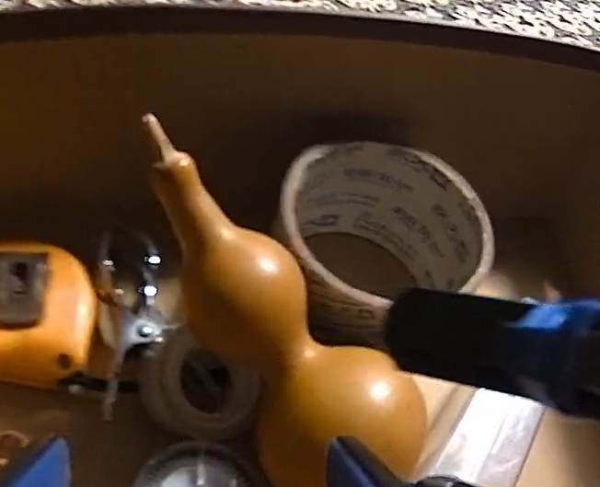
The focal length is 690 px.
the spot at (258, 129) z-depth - 25.7 cm
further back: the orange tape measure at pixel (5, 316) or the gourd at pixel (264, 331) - the orange tape measure
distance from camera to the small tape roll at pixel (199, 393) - 23.1 cm
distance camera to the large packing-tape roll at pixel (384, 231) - 30.0 cm
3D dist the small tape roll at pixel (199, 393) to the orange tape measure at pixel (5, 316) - 7.4 cm
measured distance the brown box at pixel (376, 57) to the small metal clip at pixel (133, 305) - 12.8 cm
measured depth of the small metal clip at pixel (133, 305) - 24.6 cm
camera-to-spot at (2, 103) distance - 21.7 cm
